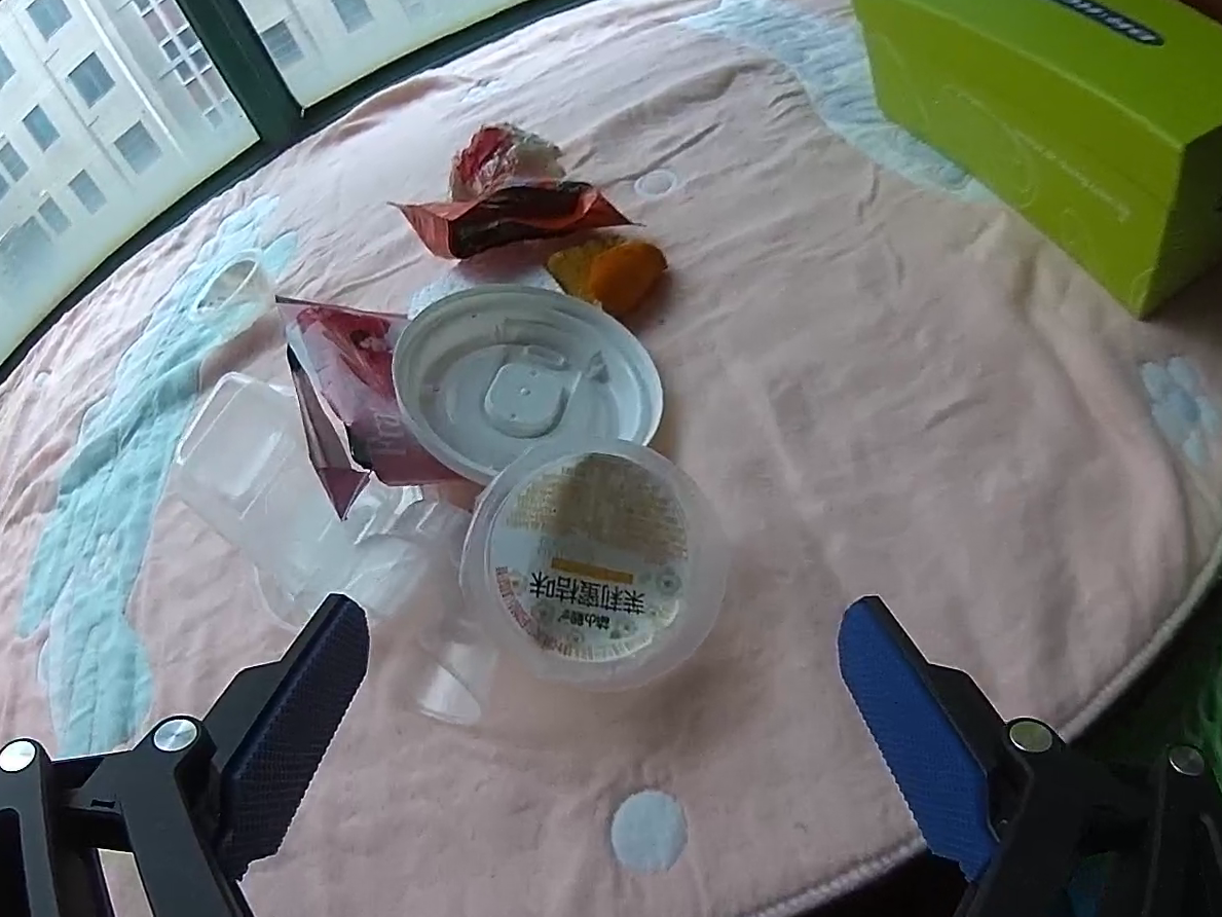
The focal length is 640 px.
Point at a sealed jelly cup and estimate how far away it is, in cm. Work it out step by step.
Position in the image: (592, 561)
Edge pixels: (558, 450), (625, 687)
Size in the image = √((625 - 558)² + (687 - 450)²) = 246 px
Real size ≈ 6.7 cm
Distance = focal length × real size / size in the image = 640 × 6.7 / 246 = 17.4 cm
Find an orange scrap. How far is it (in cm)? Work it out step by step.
Position in the image: (608, 272)
Edge pixels: (566, 246), (656, 291)
Size in the image = √((656 - 566)² + (291 - 246)²) = 101 px
Real size ≈ 4.5 cm
Distance = focal length × real size / size in the image = 640 × 4.5 / 101 = 28.5 cm
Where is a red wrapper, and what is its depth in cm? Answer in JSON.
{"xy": [512, 217], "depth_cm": 26.8}
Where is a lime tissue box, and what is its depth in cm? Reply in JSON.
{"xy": [1082, 105], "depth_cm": 16.0}
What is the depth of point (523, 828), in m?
0.160
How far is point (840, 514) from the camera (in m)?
0.190
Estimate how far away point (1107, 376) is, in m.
0.181
